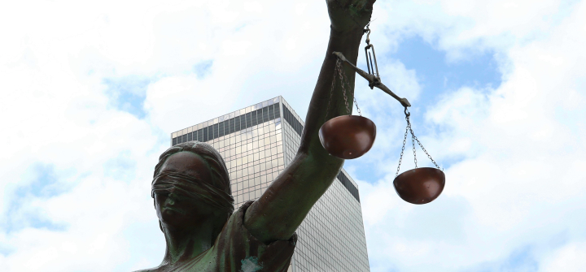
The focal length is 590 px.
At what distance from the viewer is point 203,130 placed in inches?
2859

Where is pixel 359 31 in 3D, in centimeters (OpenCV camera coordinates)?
(34, -53, 297)

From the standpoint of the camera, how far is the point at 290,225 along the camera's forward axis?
3195 mm

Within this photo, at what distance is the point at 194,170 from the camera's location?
3.65 metres

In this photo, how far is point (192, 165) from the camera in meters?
3.68

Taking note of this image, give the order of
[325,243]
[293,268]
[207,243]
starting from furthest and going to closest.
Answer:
1. [325,243]
2. [293,268]
3. [207,243]

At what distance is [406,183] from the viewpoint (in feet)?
12.7

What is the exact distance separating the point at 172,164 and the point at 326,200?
71749 mm

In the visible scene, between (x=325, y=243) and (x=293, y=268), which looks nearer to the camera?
(x=293, y=268)

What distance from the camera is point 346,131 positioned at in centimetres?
286

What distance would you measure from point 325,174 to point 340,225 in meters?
77.1

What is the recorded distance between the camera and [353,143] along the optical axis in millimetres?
2982

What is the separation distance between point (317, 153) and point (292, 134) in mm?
67395

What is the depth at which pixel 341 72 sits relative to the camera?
2938mm

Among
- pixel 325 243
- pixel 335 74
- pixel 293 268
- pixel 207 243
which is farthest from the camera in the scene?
pixel 325 243

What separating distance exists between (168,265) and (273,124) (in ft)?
212

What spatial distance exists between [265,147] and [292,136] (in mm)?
4172

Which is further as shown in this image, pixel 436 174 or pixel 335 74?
pixel 436 174

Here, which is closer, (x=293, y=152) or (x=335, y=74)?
(x=335, y=74)

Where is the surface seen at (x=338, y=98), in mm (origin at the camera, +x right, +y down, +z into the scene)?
(243, -198, 3096)

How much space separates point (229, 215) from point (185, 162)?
0.44 m

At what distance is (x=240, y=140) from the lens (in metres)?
69.6

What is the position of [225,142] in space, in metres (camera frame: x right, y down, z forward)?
(-8.17, 0.78, 70.31)
